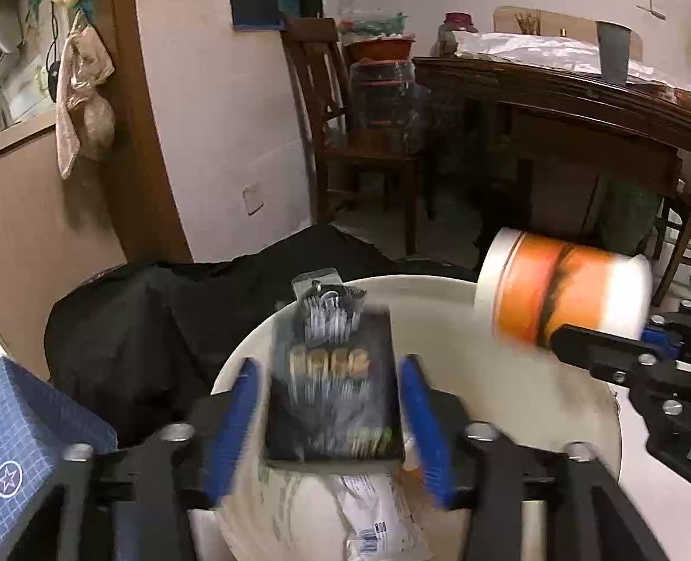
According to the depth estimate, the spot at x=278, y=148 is 118.1 cm from the camera.
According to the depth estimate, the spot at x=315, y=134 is 123.5 cm from the camera.
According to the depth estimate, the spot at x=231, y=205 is 102.3 cm from the camera.
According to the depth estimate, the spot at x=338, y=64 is 130.6 cm from the camera.
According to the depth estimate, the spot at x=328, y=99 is 129.2 cm from the camera.
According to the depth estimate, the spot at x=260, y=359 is 23.1 cm from the camera.
